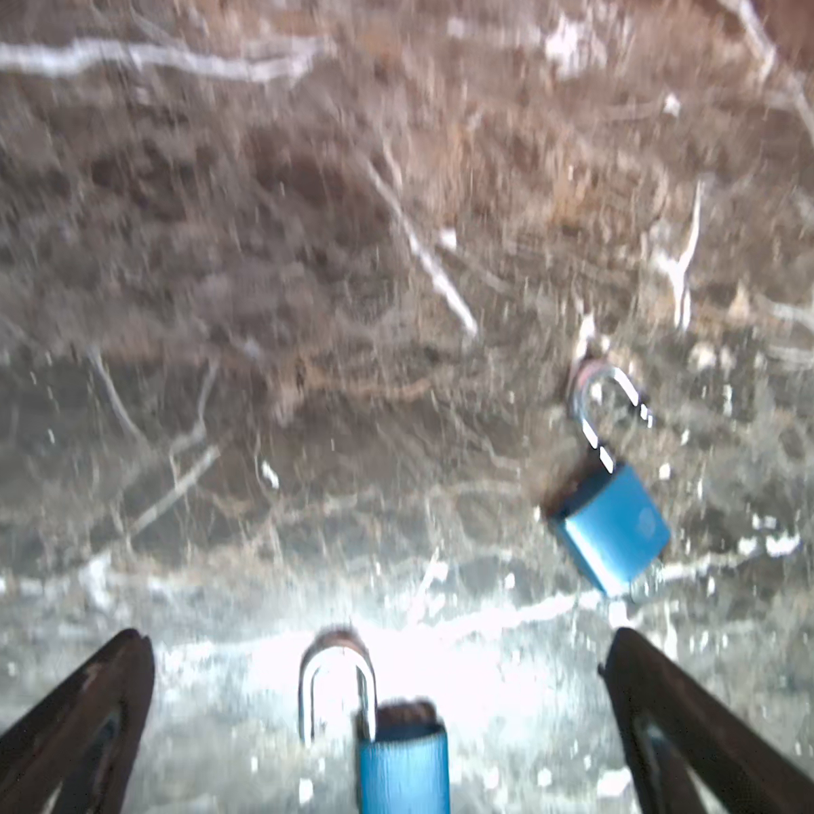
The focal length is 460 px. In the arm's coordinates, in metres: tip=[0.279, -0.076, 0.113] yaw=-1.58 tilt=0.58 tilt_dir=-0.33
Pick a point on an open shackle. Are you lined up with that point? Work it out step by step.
Open shackle: at (306, 694)
Going straight down, the gripper lands at: (322, 541)
Offset right in the picture ≈ -0.006 m
Offset up in the picture ≈ -0.059 m
Picture right, in the arm's axes = (cos(yaw), sin(yaw)) = (cos(-1.58), sin(-1.58)) = (-0.009, -1.000)
Picture up, in the arm's axes = (-sin(yaw), cos(yaw)) = (1.000, -0.009)
Move = offset right · picture right + offset up · picture up = -0.006 · (-0.009, -1.000) + (-0.059) · (1.000, -0.009) = (-0.059, 0.007) m
Goal = tip + move = (0.279, -0.076) + (-0.059, 0.007) = (0.220, -0.069) m
Length of the move = √((-0.059)² + 0.007²) = 0.059 m
Lined up (within 0.02 m)? 0.059 ≥ 0.02, so no
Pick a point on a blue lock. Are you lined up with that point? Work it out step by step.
Blue lock: at (403, 764)
Going straight down, the gripper lands at: (322, 541)
Offset right in the picture ≈ 0.032 m
Offset up in the picture ≈ -0.081 m
Picture right, in the arm's axes = (cos(yaw), sin(yaw)) = (cos(-1.58), sin(-1.58)) = (-0.009, -1.000)
Picture up, in the arm's axes = (-sin(yaw), cos(yaw)) = (1.000, -0.009)
Move = offset right · picture right + offset up · picture up = 0.032 · (-0.009, -1.000) + (-0.081) · (1.000, -0.009) = (-0.081, -0.031) m
Goal = tip + move = (0.279, -0.076) + (-0.081, -0.031) = (0.198, -0.107) m
Length of the move = √((-0.081)² + (-0.031)²) = 0.087 m
Lined up (within 0.02 m)? 0.087 ≥ 0.02, so no
